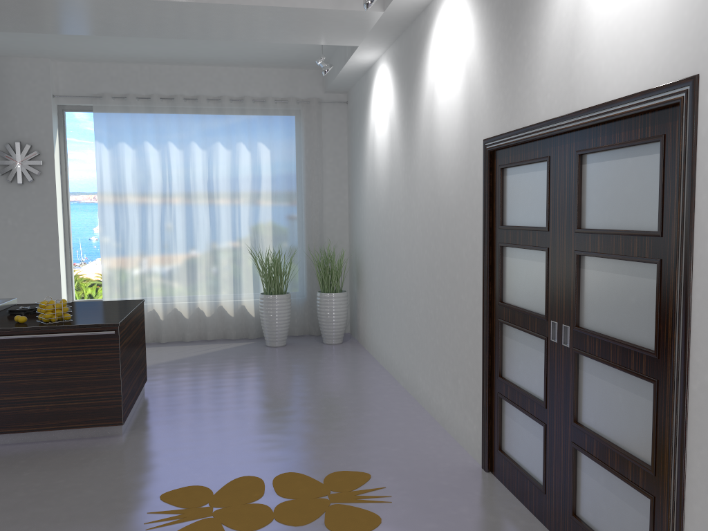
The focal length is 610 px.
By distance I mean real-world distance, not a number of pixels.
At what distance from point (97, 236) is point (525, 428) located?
20.4ft

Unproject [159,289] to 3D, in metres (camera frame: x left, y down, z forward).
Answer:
(2.46, 0.30, 7.75)

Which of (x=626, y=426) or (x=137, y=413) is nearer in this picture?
(x=626, y=426)

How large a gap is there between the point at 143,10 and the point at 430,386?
3.69 m

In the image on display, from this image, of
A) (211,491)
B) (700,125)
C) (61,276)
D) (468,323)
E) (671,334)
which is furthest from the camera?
(61,276)

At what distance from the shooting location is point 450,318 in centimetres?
441

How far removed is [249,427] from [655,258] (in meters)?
3.33

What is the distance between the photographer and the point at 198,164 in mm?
7755

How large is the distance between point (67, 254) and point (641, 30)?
719 cm

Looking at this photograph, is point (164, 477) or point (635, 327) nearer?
point (635, 327)

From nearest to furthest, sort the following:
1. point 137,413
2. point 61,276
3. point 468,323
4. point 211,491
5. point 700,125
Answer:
point 700,125 < point 211,491 < point 468,323 < point 137,413 < point 61,276

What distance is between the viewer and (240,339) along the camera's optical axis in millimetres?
8003

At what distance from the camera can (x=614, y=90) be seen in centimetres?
245

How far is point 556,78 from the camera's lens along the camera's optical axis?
2.88m

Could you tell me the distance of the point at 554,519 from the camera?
307cm

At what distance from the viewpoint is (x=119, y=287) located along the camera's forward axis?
7.66 meters

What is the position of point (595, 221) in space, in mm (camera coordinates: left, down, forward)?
(-1052, -191, 2669)

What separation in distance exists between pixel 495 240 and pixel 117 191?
549cm

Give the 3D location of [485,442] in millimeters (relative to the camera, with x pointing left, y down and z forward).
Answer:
(-820, 1110, 3837)

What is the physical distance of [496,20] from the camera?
3.51 metres

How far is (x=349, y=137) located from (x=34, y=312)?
446cm

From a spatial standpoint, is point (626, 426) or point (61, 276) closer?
point (626, 426)

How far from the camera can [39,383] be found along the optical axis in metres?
4.37
